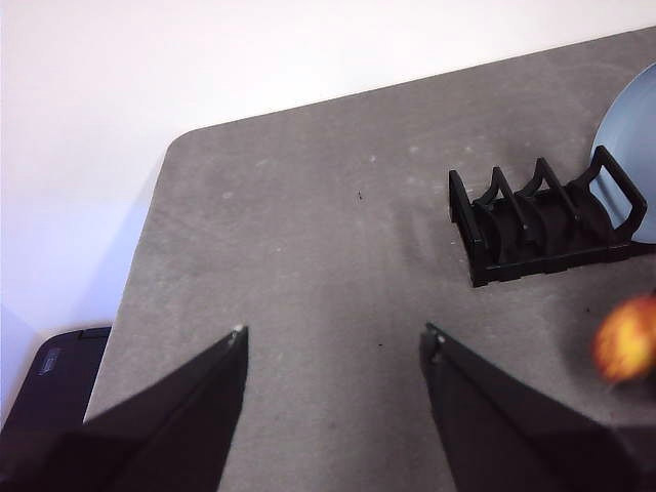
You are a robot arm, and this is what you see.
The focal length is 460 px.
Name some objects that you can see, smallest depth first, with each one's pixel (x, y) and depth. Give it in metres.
1. black dish rack: [545, 226]; 0.535 m
2. light blue plate: [627, 129]; 0.540 m

